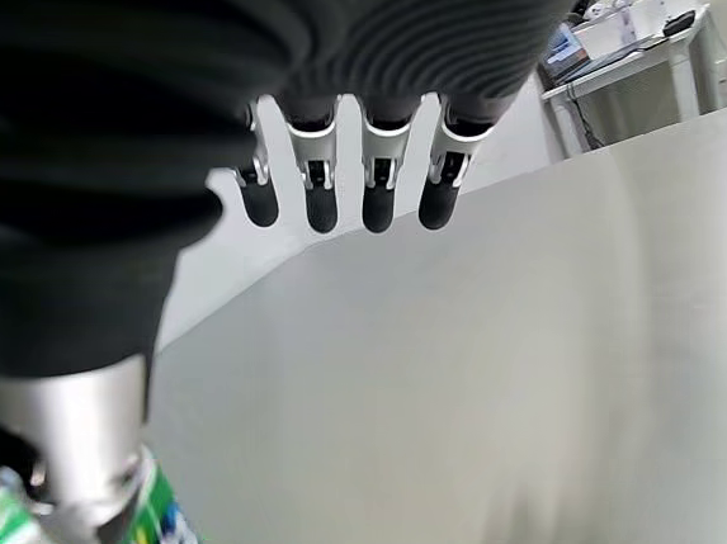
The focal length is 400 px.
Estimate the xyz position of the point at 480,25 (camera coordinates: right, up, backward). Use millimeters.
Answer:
(18, 37, -64)

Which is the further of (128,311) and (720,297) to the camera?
(720,297)

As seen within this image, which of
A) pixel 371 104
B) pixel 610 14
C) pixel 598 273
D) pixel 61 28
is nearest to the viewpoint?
pixel 61 28

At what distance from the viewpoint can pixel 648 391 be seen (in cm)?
17.9

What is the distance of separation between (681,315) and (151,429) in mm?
385

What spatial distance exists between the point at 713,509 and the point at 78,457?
0.594ft

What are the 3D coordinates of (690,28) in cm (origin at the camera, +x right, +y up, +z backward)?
(86.9, 64.6, -113.1)

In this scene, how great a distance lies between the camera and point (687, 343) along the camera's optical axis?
0.194 meters

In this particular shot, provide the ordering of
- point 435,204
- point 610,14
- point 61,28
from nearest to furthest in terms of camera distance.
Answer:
point 61,28 < point 435,204 < point 610,14

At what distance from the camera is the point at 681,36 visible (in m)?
1.135

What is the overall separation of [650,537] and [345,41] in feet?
0.560

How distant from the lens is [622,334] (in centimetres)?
21.6

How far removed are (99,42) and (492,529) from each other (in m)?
0.184

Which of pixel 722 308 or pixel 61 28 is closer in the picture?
pixel 61 28

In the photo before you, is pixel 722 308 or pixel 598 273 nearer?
pixel 722 308

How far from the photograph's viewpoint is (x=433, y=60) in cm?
7.0

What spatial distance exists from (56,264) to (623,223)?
344 millimetres

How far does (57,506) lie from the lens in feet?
0.199

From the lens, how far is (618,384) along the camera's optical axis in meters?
0.189

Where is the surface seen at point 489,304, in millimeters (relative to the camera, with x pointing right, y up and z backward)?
(89, -24, -287)

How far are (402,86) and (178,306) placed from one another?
506 mm

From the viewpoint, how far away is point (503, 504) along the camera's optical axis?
16.1 cm

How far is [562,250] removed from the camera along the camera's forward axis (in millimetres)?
306
